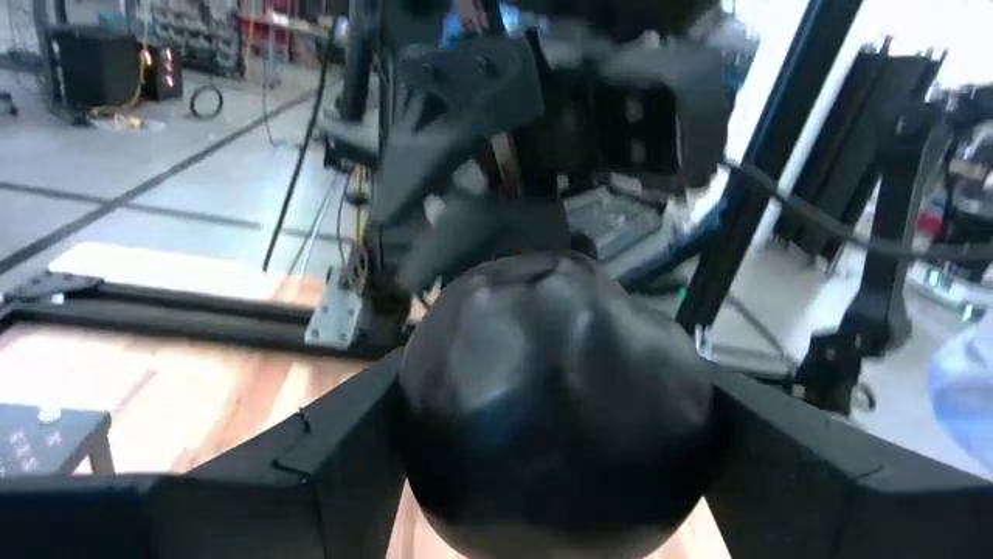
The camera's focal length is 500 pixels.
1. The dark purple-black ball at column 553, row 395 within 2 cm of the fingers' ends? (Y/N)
N
